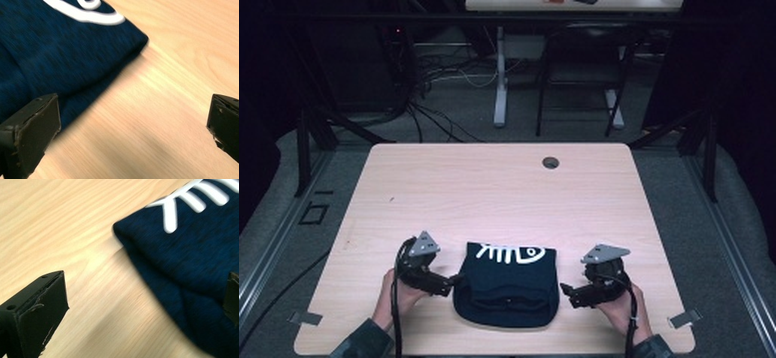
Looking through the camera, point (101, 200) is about 200 millimetres away.
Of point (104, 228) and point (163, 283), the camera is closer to point (163, 283).
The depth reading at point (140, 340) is 122 millimetres.
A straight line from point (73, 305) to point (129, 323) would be 49 millimetres long.
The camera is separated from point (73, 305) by 137 millimetres.
